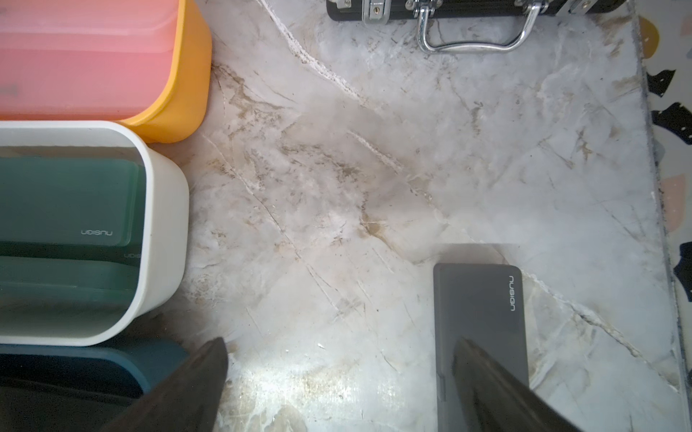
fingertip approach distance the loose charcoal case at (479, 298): 4in
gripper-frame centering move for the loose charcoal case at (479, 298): right: 5in / down: 3in
